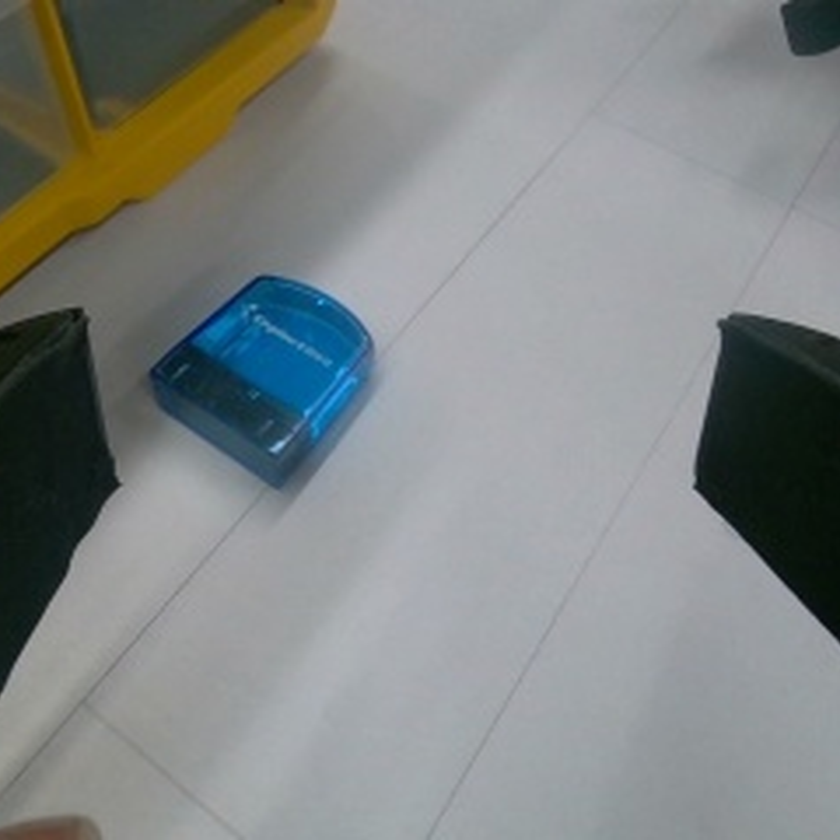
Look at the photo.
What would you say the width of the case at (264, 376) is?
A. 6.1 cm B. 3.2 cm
A.

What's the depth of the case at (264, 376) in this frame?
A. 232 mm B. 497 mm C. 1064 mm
A.

